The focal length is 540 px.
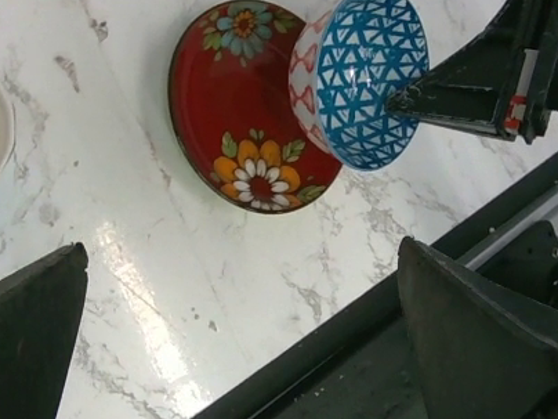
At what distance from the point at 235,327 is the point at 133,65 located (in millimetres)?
201

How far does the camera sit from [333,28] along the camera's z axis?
348mm

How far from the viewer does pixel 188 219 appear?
1.264 feet

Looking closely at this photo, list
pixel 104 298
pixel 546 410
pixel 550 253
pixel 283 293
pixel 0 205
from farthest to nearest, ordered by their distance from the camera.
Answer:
pixel 550 253, pixel 283 293, pixel 104 298, pixel 0 205, pixel 546 410

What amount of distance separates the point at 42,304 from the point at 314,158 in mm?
327

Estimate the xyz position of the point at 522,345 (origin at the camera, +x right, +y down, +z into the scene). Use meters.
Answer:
(0.037, 0.021, 0.085)

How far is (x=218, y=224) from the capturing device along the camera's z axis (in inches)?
15.62

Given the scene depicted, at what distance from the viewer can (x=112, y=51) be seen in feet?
1.20

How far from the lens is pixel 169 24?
1.277 feet

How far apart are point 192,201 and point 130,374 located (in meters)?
0.12

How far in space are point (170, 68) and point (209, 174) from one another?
0.248ft

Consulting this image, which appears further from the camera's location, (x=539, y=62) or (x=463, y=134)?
(x=463, y=134)

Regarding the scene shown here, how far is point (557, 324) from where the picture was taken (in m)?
0.09

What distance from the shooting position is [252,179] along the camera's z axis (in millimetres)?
396

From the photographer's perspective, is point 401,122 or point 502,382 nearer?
point 502,382

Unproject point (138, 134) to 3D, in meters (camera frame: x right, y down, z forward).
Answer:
(-0.098, -0.052, 0.370)

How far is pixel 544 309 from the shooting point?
10.1 centimetres

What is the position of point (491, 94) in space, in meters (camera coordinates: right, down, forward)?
(0.135, -0.074, 0.351)

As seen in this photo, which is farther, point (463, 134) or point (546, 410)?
point (463, 134)

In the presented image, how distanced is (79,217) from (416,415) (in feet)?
1.07

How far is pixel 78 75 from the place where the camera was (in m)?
0.35

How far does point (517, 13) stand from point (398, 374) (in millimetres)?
295

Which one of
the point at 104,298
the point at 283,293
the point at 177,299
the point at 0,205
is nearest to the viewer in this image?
the point at 0,205
